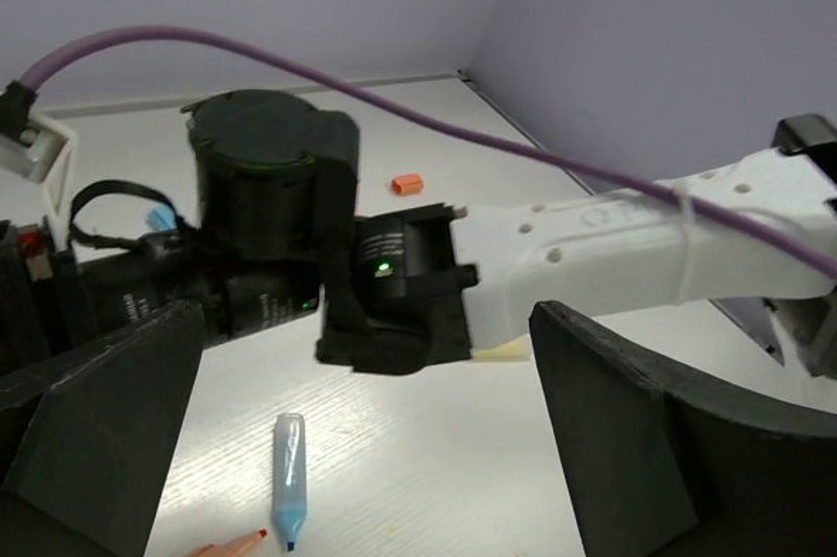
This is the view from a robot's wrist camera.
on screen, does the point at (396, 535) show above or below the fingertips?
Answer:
below
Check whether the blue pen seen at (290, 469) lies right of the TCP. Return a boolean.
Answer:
false
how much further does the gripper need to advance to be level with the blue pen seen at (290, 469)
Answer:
2.1 in
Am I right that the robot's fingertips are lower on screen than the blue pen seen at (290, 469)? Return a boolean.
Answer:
false
